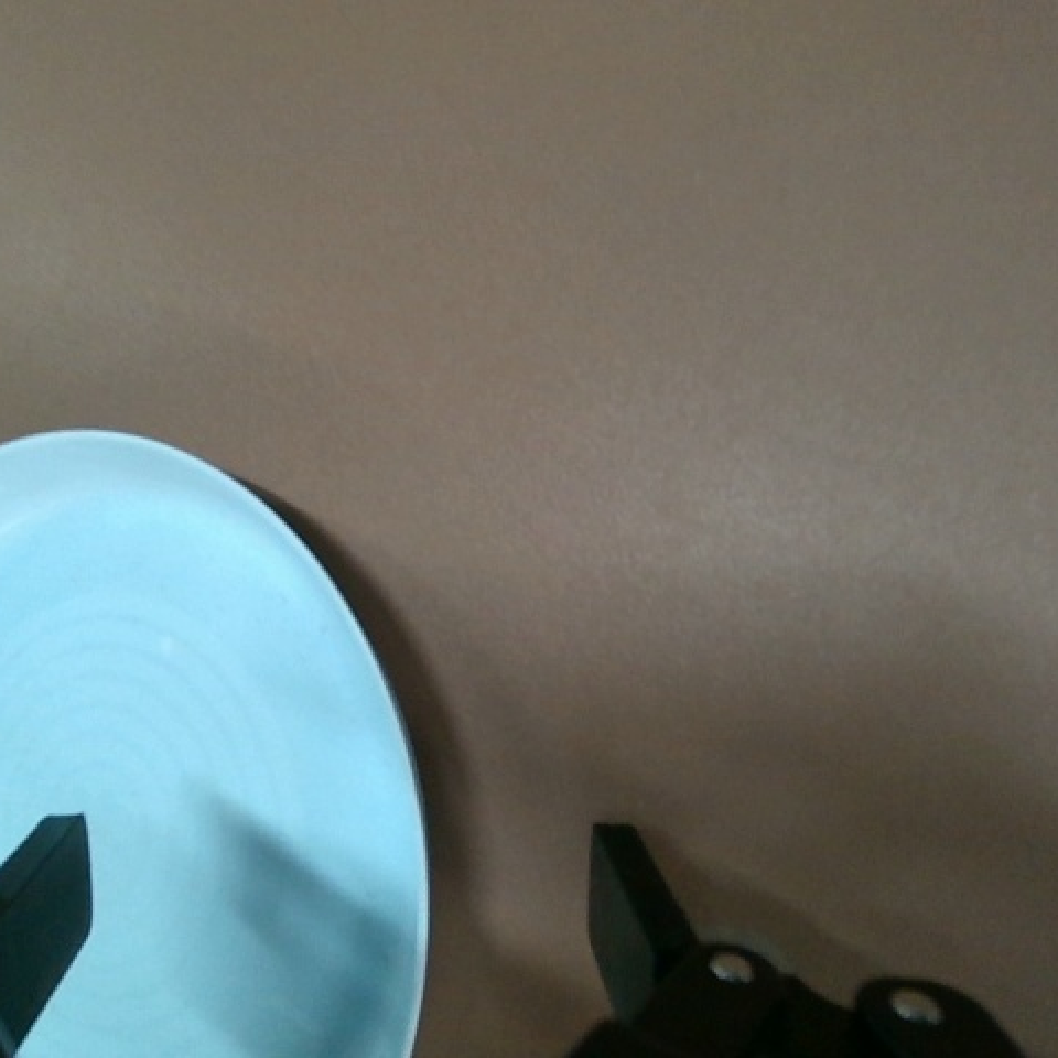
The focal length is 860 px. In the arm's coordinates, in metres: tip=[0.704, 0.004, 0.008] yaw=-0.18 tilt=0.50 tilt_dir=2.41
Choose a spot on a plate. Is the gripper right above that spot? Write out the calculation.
Plate: at (87, 629)
Spot straight below the gripper: (353, 840)
Offset right in the picture ≈ -0.073 m
Offset up in the picture ≈ 0.043 m
Picture right, in the arm's axes = (cos(yaw), sin(yaw)) = (cos(-0.18), sin(-0.18)) = (0.984, -0.179)
Picture up, in the arm's axes = (-sin(yaw), cos(yaw)) = (0.179, 0.984)
Move = offset right × picture right + offset up × picture up = -0.073 × (0.984, -0.179) + 0.043 × (0.179, 0.984) = (-0.064, 0.055) m
New position = tip + move = (0.704, 0.004) + (-0.064, 0.055) = (0.640, 0.059) m
Distance to move = √((-0.064)² + 0.055²) = 0.084 m
Lined up (within 0.02 m)? 0.084 ≥ 0.02, so no
